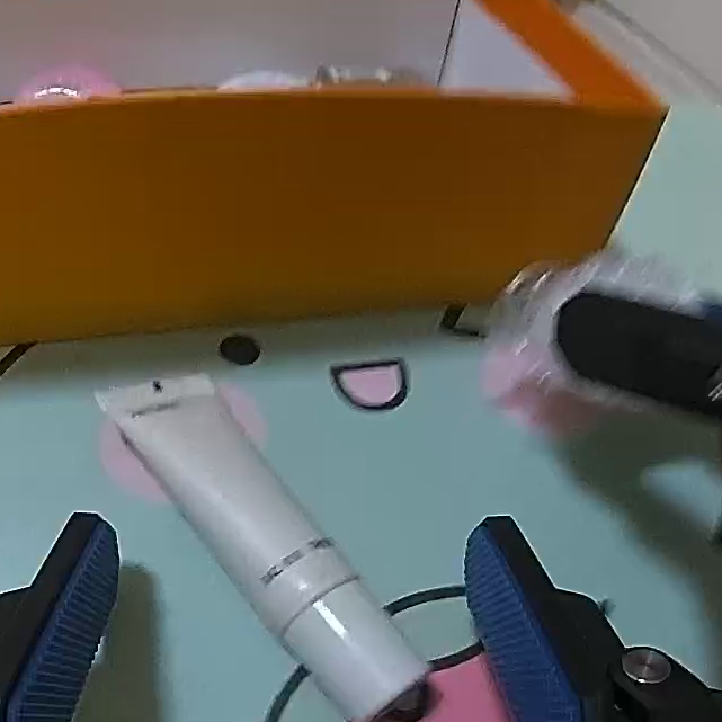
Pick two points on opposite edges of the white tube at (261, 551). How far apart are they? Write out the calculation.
Real size ~ 1.9 cm
Endpoints: (227, 576), (309, 516)
Size in pixels = sqrt((309 - 227)**2 + (576 - 516)**2) = 102 px
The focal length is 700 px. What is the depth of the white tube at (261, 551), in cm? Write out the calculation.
Distance = focal length * real size / size in pixels = 700 * 1.9 / 102 = 13.0 cm
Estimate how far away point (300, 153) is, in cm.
13.9
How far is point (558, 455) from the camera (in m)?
0.160
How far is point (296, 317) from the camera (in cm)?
18.0
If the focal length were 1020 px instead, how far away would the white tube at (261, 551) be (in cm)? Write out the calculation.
Distance = focal length * real size / size in pixels = 1020 * 1.9 / 102 = 19.0 cm
